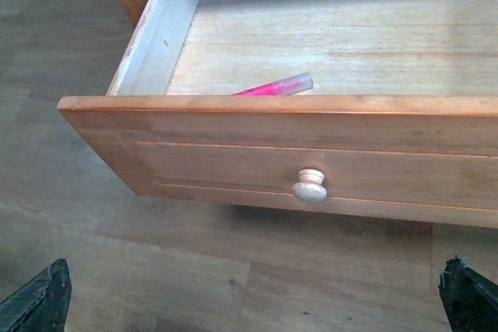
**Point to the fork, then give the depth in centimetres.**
I don't see a fork.

